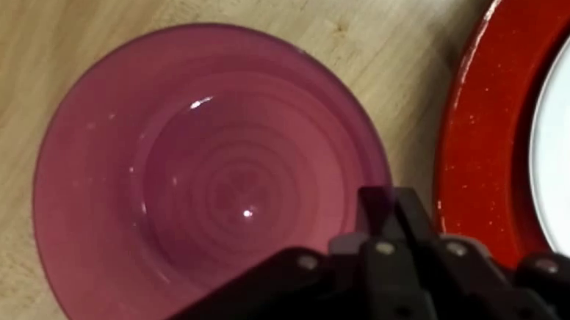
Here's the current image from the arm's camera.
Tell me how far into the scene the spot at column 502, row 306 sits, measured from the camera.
Its depth is about 9.7 centimeters.
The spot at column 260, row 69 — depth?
It's about 18.2 centimeters away.
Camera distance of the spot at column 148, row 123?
The camera is 18.8 centimeters from the spot at column 148, row 123.
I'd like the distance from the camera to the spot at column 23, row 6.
That's 20.7 centimeters.
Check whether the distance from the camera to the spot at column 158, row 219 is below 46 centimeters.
Yes
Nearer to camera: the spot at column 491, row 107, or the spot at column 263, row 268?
the spot at column 263, row 268
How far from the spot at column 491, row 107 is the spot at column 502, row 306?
~12.6 centimeters
